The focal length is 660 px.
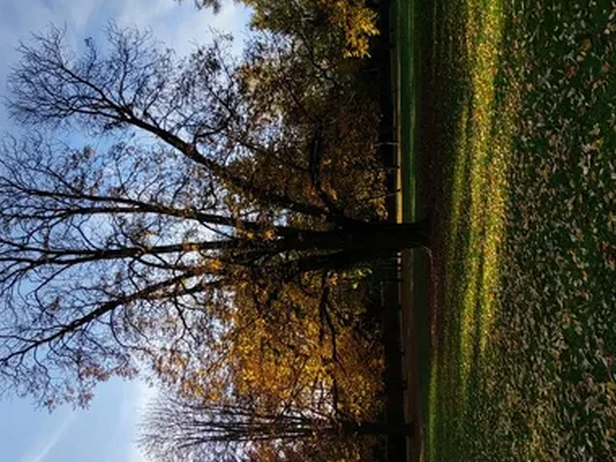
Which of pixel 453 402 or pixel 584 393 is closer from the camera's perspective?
pixel 584 393

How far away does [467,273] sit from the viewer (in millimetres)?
13380

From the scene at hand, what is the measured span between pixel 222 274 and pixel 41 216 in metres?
4.88

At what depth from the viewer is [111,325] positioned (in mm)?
17001

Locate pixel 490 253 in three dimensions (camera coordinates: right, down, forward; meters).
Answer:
(3.15, 0.39, 11.48)

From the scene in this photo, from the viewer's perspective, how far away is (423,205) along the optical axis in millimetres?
19014

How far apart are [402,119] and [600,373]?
19331 mm

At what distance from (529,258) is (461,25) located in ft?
22.0

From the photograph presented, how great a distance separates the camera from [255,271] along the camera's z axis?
16916mm

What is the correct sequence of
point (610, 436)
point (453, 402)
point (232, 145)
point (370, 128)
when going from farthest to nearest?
point (370, 128) > point (232, 145) > point (453, 402) > point (610, 436)

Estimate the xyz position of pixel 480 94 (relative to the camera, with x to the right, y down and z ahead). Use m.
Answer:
(3.17, -2.50, 12.15)

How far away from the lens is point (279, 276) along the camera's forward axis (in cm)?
1718

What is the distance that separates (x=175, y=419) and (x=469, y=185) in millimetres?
19728

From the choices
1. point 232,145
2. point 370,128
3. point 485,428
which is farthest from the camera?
point 370,128

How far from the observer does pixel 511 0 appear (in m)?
10.1

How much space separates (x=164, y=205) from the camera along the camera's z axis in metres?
16.9

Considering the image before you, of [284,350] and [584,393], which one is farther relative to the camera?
[284,350]

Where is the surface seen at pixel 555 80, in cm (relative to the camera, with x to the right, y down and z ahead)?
(307, -188, 824)

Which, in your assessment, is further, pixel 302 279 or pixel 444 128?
pixel 302 279

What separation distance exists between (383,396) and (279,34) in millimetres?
14902

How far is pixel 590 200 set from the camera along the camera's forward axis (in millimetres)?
7208

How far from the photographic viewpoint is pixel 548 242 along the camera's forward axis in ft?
27.8

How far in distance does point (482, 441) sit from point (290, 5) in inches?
720
